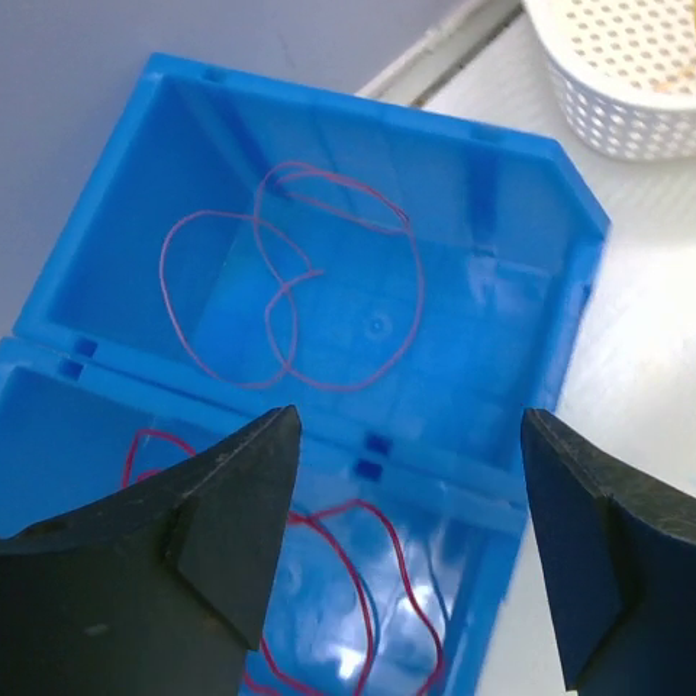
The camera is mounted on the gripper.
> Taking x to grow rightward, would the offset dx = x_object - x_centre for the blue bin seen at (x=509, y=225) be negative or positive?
positive
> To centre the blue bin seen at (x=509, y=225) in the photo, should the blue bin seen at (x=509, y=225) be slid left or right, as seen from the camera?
left
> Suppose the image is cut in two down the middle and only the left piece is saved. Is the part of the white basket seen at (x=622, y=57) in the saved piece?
no
